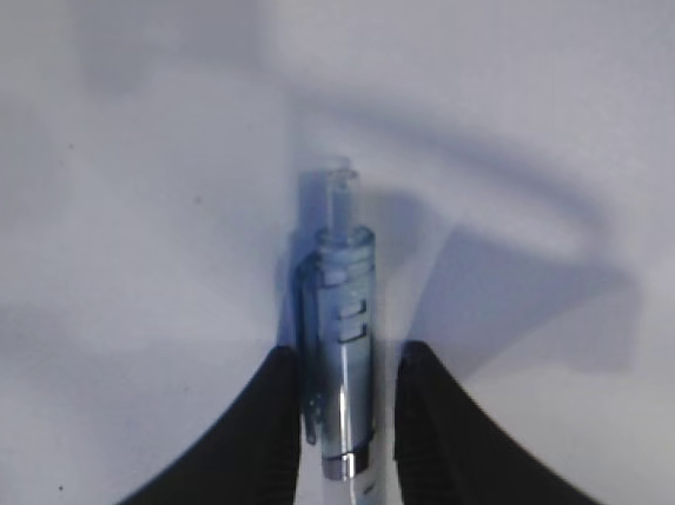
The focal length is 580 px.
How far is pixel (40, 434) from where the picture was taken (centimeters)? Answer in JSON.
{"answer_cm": 13.3}
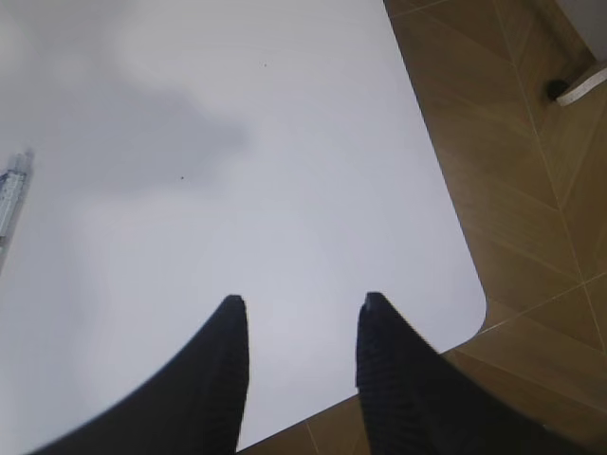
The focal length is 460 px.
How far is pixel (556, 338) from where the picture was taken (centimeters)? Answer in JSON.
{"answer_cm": 116.4}
